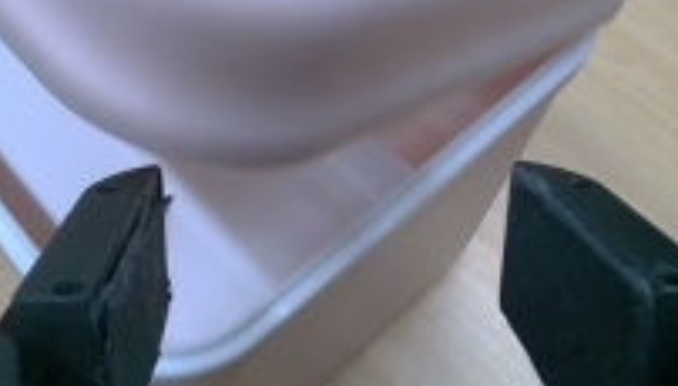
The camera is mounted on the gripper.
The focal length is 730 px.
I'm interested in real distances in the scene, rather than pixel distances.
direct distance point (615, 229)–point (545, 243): 10 mm
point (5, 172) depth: 183 mm
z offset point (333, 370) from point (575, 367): 173 mm
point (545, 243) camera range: 91 mm
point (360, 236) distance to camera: 155 mm
